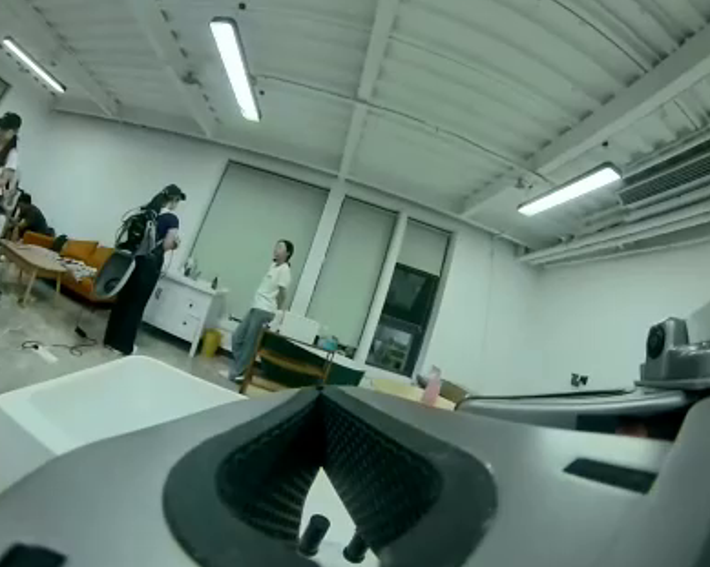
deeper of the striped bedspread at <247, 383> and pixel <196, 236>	Not in view.
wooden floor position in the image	Wooden floor not found.
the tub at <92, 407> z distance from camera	62 cm.
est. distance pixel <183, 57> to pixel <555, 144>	342 cm.
